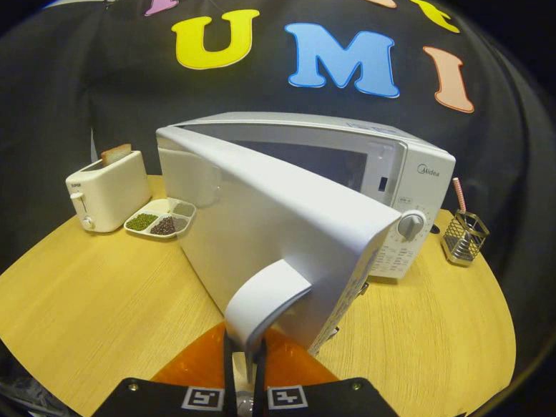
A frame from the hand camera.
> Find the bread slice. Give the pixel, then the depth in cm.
(116,155), 47.1 cm
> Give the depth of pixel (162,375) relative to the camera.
About 6.4 cm
